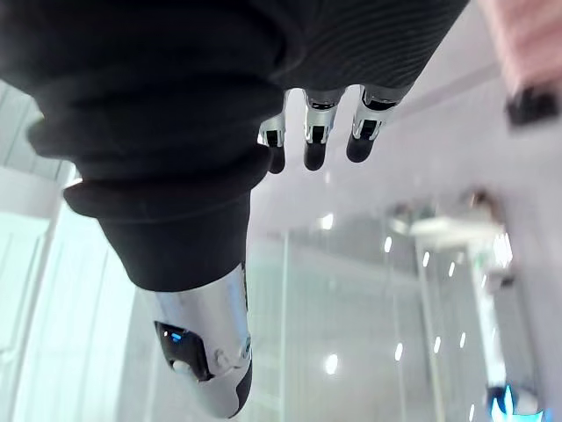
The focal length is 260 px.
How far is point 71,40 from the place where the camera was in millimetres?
39

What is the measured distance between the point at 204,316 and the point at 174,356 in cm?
1.4

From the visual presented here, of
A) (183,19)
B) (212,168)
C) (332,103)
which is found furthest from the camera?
(332,103)

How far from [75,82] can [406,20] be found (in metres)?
0.069

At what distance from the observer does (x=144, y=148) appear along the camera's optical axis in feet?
0.162

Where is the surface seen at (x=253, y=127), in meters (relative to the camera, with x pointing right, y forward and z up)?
(-0.005, 0.064, 0.023)

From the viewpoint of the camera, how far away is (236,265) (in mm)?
66

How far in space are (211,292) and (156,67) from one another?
4.6cm

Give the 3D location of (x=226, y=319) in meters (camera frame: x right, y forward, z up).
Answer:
(-0.012, 0.066, -0.024)

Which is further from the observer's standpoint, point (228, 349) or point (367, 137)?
point (367, 137)

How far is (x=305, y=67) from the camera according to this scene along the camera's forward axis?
7.8cm

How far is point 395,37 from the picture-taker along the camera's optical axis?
0.065 metres

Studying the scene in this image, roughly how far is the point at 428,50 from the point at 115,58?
0.079 metres

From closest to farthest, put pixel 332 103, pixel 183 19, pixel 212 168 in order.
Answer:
1. pixel 183 19
2. pixel 212 168
3. pixel 332 103

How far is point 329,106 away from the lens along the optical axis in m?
0.147

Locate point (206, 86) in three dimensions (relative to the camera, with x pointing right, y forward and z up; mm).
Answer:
(-11, 43, 22)

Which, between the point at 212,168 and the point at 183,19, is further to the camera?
the point at 212,168

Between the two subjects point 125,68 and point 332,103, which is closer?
point 125,68

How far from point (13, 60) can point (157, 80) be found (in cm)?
2.6

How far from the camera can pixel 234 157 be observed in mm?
63

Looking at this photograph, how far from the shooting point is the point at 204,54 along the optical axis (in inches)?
1.59

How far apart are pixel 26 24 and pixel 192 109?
26mm

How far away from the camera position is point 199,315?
62mm
